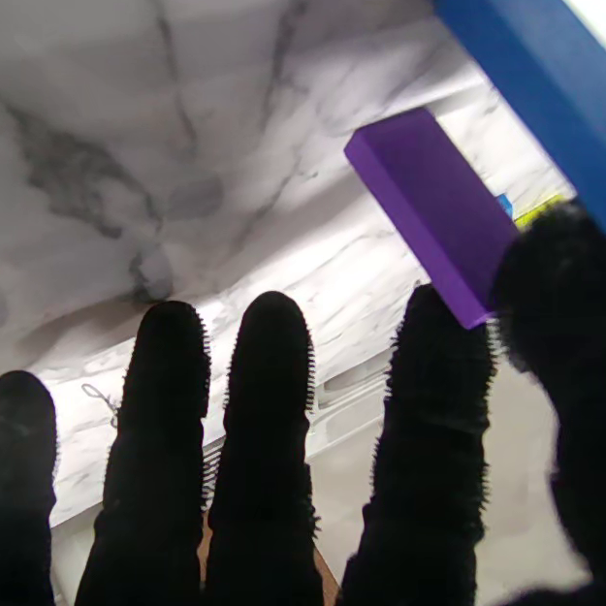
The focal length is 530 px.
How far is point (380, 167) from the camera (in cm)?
10.2
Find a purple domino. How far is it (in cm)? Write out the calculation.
Position in the image: (431, 209)
Edge pixels: (403, 238), (483, 183)
Apparent size = √((483 - 403)² + (238 - 183)²) = 97 px
Actual size ≈ 1.9 cm
Distance from the camera = focal length · actual size / apparent size = 530 · 1.9 / 97 = 10.4 cm
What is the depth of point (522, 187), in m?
0.234
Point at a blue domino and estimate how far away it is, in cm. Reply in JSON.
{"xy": [566, 93], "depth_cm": 7.0}
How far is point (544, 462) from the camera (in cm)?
70.9
